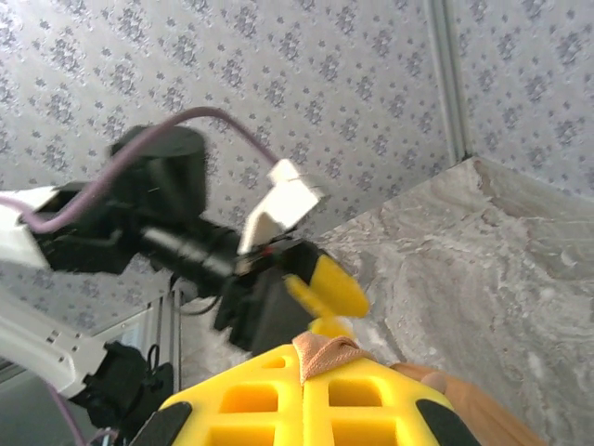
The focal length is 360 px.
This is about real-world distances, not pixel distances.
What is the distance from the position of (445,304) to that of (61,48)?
703 millimetres

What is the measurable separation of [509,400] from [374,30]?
2.094 feet

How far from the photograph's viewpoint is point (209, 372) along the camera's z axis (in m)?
0.585

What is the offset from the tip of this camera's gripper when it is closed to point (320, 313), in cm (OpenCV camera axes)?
(1.4, 2.5, 14.8)

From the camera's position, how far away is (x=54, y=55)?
562 millimetres

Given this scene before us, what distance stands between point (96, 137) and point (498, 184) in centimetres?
74.4

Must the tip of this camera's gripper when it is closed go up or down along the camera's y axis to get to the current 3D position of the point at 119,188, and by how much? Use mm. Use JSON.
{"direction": "up", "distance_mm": 62}

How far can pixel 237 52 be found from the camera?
63.5cm

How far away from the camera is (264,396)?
0.237ft

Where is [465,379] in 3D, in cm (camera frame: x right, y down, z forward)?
(19.9, 18.5, 42.7)

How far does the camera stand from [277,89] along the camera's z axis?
683 mm

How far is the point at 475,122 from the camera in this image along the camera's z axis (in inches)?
30.33

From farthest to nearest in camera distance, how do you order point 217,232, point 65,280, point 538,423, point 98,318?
1. point 98,318
2. point 65,280
3. point 538,423
4. point 217,232

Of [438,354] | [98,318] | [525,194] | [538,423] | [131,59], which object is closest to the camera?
[538,423]

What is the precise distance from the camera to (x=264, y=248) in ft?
0.934

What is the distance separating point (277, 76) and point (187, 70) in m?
0.161

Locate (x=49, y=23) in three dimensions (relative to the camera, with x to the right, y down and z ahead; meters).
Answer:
(-0.377, -0.303, 0.545)

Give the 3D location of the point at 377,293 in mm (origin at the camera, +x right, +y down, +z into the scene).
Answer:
(128, 113, 587)

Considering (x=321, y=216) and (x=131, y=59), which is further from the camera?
(x=321, y=216)

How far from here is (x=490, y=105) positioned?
704mm

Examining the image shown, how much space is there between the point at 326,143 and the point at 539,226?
1.354 ft

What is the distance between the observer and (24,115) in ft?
1.919

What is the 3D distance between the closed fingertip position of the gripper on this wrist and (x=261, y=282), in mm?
154

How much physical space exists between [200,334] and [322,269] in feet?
1.406

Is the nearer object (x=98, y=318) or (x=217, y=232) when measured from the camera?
(x=217, y=232)

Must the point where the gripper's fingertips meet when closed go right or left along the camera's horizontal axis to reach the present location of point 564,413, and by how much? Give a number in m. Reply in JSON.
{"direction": "right", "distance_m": 0.271}

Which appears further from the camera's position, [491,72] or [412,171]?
[412,171]
